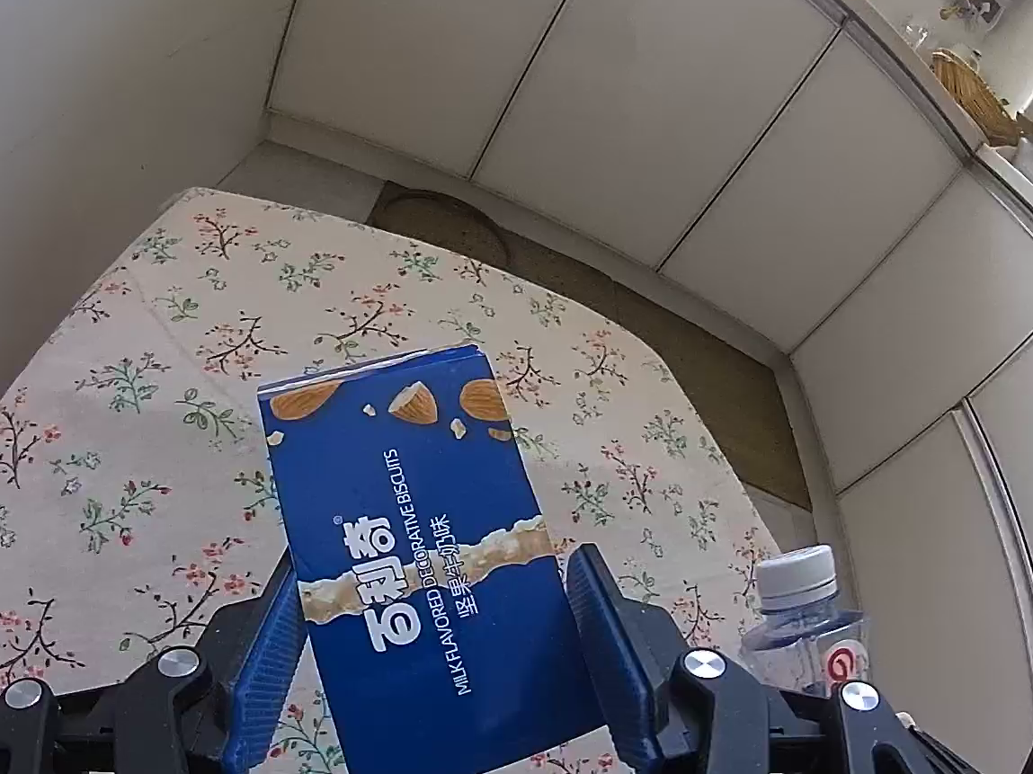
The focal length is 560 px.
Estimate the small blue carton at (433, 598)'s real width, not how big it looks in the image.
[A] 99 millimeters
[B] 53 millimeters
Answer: B
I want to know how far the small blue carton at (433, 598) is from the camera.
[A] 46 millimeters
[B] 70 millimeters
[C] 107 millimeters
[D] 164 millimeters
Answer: C
